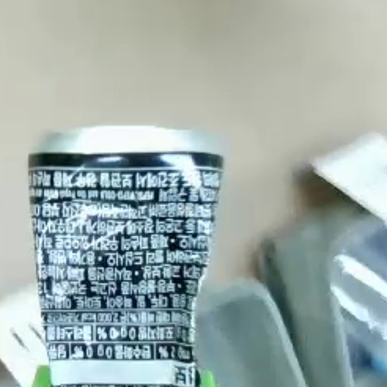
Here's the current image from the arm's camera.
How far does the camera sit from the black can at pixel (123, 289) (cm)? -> Looks like 12.6cm.
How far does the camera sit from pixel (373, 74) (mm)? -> 711mm or so.
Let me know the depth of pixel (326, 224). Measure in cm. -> Depth: 54.8cm.
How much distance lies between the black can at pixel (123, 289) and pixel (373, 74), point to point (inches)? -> Estimated: 26.0in.
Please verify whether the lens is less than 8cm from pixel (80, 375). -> no
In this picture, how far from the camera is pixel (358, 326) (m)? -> Estimated at 0.618m.
